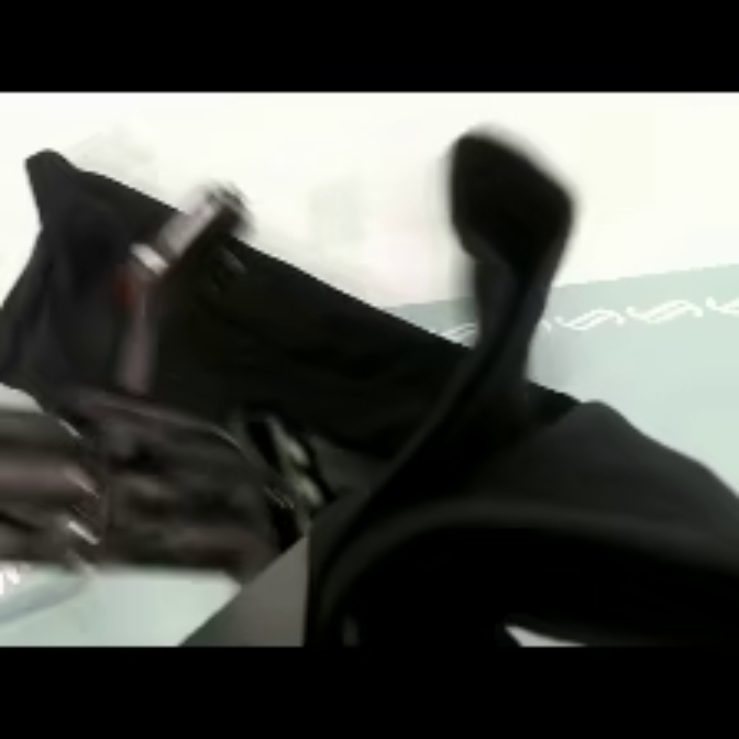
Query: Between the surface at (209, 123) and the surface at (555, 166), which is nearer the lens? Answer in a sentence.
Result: In the depth comparison of the surface at (555, 166) and the surface at (209, 123), the closer one is the surface at (555, 166).
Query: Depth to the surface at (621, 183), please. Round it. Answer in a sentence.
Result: The depth at the surface at (621, 183) is 15 inches.
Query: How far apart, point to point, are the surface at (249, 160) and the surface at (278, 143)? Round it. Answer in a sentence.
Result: The estimated distance from the surface at (278, 143) to the surface at (249, 160) is 1 inch.
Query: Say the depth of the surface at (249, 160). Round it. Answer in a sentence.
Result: Seen from the camera, the surface at (249, 160) lies at a depth of 19 inches.
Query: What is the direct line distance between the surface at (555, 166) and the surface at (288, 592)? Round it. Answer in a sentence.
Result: The distance of the surface at (555, 166) from the surface at (288, 592) is about 13 inches.
